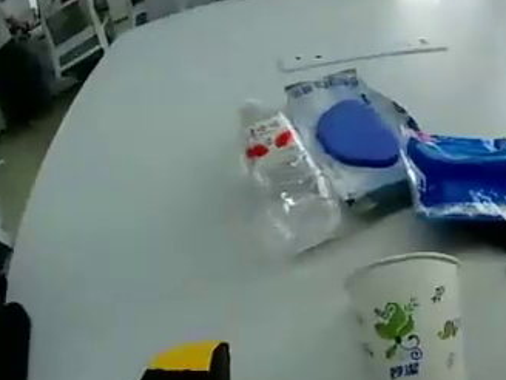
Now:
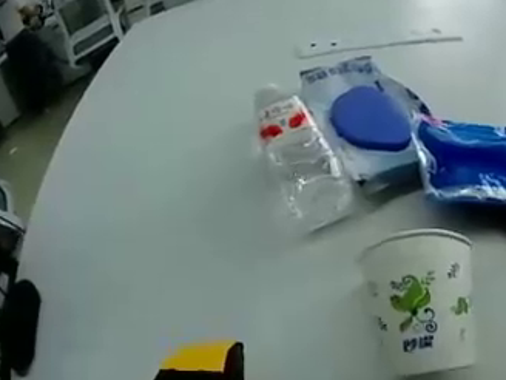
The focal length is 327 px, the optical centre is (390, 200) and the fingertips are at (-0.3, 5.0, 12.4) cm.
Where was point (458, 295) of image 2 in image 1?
[445, 319]
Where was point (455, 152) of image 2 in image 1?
[445, 168]
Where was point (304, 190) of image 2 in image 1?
[292, 211]
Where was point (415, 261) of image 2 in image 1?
[399, 288]
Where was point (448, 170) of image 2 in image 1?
[437, 188]
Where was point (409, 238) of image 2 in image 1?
[394, 263]
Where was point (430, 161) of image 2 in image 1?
[420, 179]
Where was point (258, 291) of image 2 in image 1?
[246, 314]
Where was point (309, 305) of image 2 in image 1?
[297, 329]
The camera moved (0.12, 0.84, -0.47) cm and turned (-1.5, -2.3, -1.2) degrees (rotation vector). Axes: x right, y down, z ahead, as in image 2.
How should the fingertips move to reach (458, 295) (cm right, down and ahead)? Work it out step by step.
Same point in image 1: (445, 319)
Lens distortion: too large to triangulate
Estimated depth ≈ 17.8 cm
Right of the camera ≈ 3.9 cm
Down from the camera ≈ 5.4 cm
Offset = (right, down, depth) - fingertips = (3.9, 5.4, 17.8) - (-0.3, 5.0, 12.4) = (4.2, 0.4, 5.4) cm
Would closing now pinch that exact spot? no
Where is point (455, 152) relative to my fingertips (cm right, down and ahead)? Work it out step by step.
Same point in image 1: (445, 168)
Lens distortion: small
With the camera's turn undone = (445, 168) rotated by (1.5, 2.3, 1.2) degrees = (460, 160)
Parallax in y = 160 - 152 = 8 px, too small to triangulate
Estimated depth ≈ 26.1 cm
Right of the camera = (x - centre x) * depth / focal length = (455 - 390) * 26.1 / 327 = 5.2 cm
Down from the camera = (y - centre y) * depth / focal length = (152 - 200) * 26.1 / 327 = -3.8 cm
Offset = (right, down, depth) - fingertips = (5.2, -3.8, 26.1) - (-0.3, 5.0, 12.4) = (5.5, -8.8, 13.7) cm
Would closing now pinch that exact spot? no
